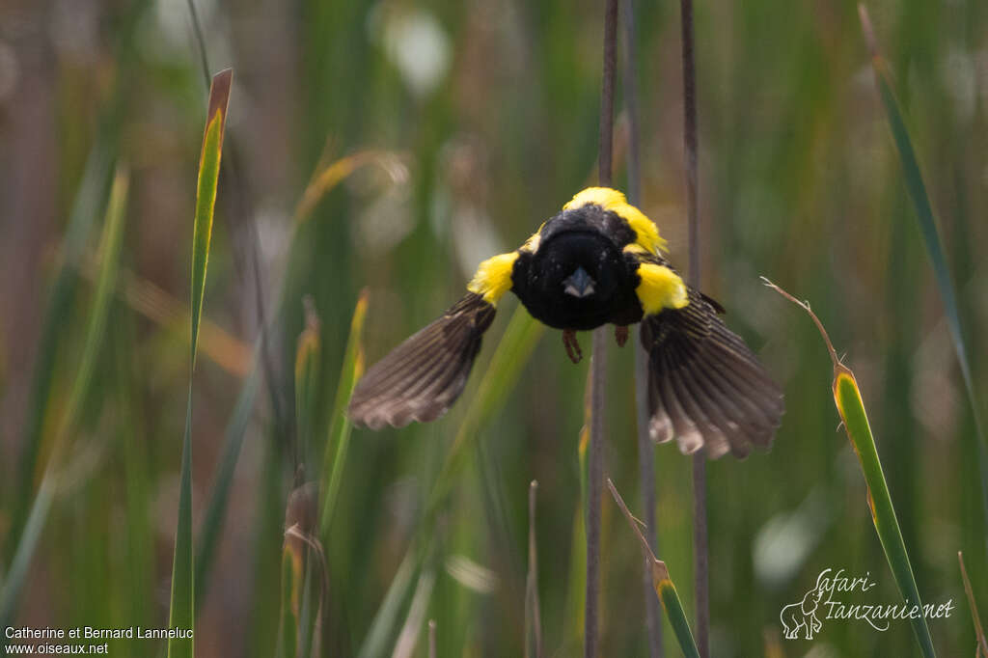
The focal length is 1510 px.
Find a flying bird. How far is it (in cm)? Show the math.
Pixel: (585, 297)
Endpoints: (369, 369), (745, 344)
Size in the image = √((745 - 369)² + (369 - 344)²) = 377 px
Physical size ≈ 13.0 cm
Distance from the camera = focal length × physical size / size in the image = 1510 × 13.0 / 377 = 52.1 cm
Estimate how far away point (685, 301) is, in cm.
51.7
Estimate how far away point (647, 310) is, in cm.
51.2
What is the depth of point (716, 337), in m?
0.519
